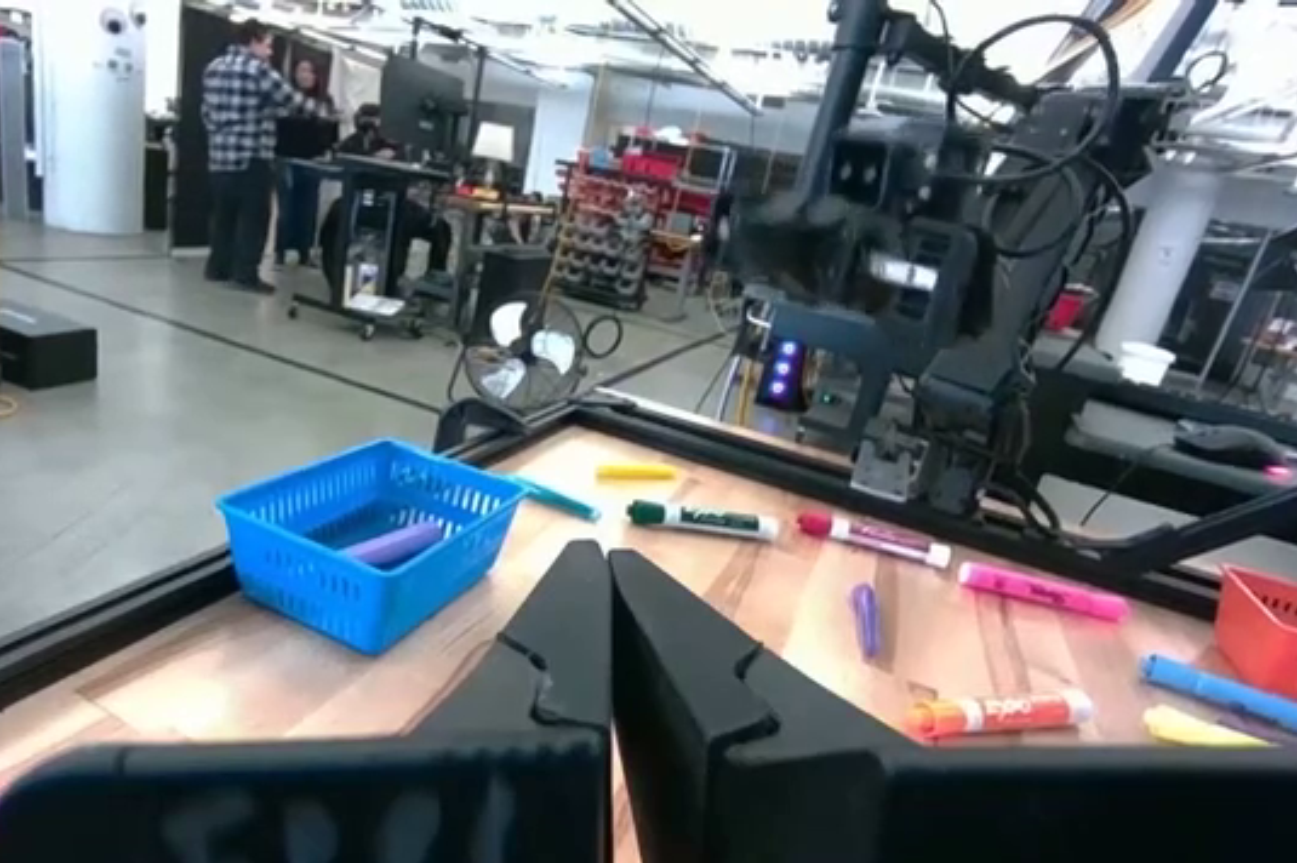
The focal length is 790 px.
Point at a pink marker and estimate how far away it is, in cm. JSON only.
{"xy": [985, 578], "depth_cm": 45.8}
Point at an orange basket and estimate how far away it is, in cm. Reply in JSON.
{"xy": [1266, 604], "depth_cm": 47.7}
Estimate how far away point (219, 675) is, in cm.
30.0
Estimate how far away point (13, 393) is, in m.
2.116
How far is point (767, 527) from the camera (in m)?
0.472
